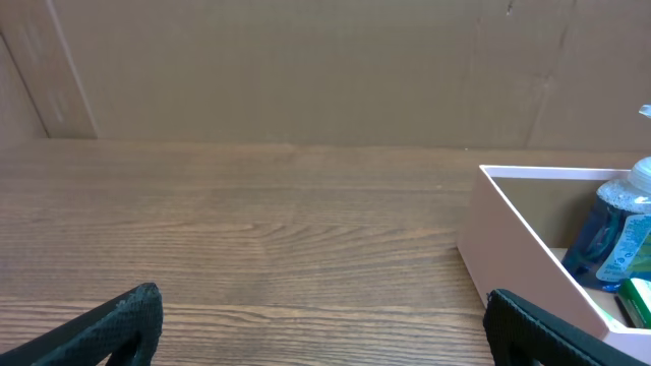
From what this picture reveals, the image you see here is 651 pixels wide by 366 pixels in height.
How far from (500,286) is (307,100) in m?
0.41

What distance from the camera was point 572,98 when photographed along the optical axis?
571 mm

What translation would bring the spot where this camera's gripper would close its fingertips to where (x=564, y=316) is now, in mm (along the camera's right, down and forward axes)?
(143, 46, 101)

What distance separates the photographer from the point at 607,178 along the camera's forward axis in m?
0.32

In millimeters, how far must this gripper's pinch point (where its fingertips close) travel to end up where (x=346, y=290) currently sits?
231

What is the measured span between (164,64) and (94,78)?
0.423ft

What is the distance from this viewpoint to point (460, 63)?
540mm

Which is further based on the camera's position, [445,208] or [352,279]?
[445,208]

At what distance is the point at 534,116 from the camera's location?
1.927 feet

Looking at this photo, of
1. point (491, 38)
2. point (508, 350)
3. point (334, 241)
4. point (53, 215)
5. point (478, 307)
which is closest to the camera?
point (508, 350)

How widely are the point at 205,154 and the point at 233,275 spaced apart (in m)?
0.30

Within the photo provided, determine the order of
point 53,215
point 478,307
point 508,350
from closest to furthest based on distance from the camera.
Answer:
1. point 508,350
2. point 478,307
3. point 53,215

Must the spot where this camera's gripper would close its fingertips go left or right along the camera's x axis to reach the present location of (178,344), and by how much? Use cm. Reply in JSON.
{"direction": "left", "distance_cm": 11.8}

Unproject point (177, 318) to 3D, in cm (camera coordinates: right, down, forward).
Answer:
(-12.9, 11.6, 28.3)

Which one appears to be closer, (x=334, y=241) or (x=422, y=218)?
(x=334, y=241)

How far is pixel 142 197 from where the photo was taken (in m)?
0.45

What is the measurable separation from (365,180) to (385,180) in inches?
1.16

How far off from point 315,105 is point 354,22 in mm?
144

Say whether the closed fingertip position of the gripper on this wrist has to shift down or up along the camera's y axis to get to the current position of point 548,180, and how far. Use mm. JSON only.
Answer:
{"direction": "up", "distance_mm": 37}

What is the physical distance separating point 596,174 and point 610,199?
0.05 metres

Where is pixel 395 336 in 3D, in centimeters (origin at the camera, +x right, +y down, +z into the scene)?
(5.7, 12.6, 27.3)

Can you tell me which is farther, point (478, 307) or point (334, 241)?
point (334, 241)

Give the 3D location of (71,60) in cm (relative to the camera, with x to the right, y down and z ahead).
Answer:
(-42.1, -20.4, 53.9)

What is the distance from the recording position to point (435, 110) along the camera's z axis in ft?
1.91

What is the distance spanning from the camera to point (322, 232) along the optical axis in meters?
0.39

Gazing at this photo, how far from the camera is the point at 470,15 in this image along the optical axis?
0.50m

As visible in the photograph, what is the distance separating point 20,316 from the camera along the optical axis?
0.28 m
